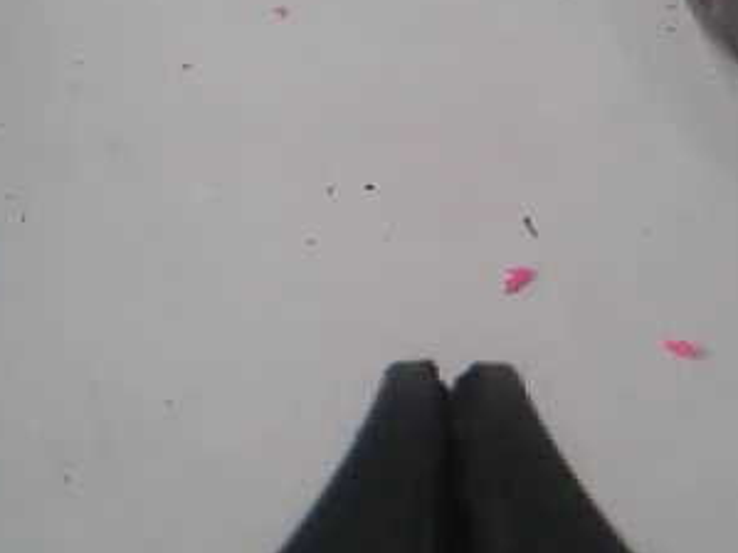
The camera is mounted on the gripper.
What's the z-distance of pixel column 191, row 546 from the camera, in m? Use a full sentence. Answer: The estimated depth of pixel column 191, row 546 from the camera is 0.261 metres.
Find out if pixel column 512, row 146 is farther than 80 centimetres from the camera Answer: no
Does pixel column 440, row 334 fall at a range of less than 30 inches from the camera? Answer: yes
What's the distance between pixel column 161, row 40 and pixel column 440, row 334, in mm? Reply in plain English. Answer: Straight-line distance, pixel column 161, row 40 to pixel column 440, row 334: 139 millimetres.
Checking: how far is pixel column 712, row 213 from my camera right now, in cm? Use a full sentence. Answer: The depth of pixel column 712, row 213 is 32.2 centimetres.
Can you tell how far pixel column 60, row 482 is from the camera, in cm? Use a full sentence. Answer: The depth of pixel column 60, row 482 is 27.2 centimetres.
